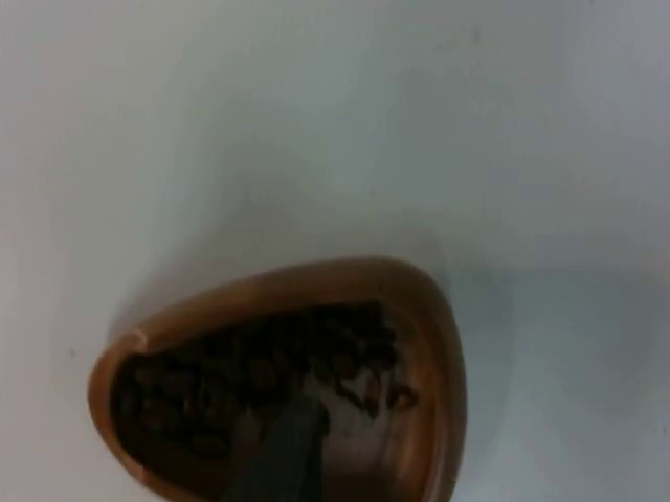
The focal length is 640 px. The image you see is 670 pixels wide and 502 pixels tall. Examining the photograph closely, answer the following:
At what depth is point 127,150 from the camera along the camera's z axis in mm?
179

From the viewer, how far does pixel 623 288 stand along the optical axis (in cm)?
17.4

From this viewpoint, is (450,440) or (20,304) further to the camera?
(20,304)

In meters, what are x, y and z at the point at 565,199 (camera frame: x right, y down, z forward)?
(0.062, -0.019, 0.173)

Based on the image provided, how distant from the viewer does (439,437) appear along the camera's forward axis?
163 millimetres

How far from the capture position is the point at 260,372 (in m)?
0.171

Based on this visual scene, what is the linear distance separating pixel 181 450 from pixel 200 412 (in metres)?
0.012

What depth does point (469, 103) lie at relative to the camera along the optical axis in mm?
173

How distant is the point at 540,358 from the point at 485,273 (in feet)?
0.092

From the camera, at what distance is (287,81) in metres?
0.175

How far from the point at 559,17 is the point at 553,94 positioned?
0.066 feet

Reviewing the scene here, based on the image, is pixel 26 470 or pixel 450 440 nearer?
pixel 450 440

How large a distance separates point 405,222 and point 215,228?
0.053 meters

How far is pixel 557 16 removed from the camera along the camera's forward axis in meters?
0.169

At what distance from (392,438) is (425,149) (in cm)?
7.9

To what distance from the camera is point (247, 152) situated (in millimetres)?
177

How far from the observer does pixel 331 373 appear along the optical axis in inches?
6.69

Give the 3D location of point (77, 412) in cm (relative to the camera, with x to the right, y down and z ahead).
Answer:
(-7.4, 4.2, 18.6)

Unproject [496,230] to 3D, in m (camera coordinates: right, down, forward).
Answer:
(0.045, -0.011, 0.175)

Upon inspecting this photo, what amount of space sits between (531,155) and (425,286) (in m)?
0.045
